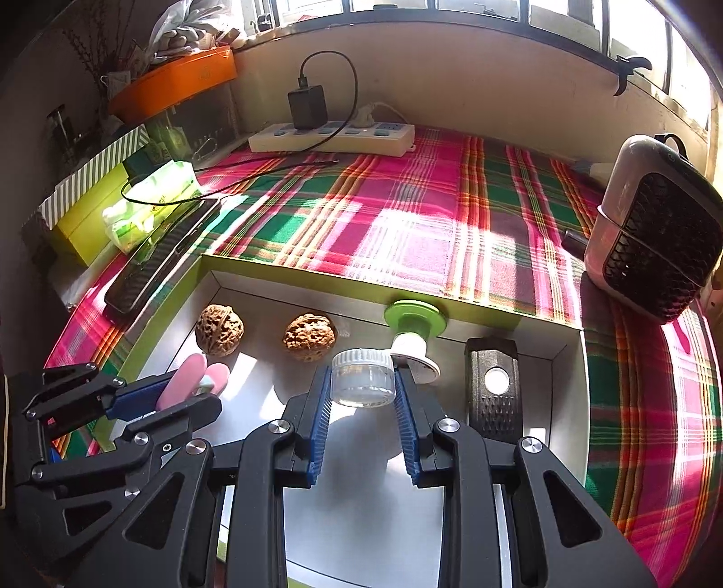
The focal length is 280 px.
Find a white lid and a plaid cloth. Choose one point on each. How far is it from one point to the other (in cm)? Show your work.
White lid: at (363, 357), depth ≈ 11.1 cm
Plaid cloth: at (407, 204), depth ≈ 24.2 cm
Difference across the image ≈ 12.1 cm
Depth difference = 24.2 - 11.1 = 13.1 cm
Total distance = √(difference across the image² + depth difference²) = √(12.1² + 13.1²) = 17.8 cm
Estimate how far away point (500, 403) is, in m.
0.107
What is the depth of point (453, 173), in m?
0.279
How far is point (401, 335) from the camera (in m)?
0.132
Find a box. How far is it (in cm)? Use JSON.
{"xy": [316, 281], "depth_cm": 15.2}
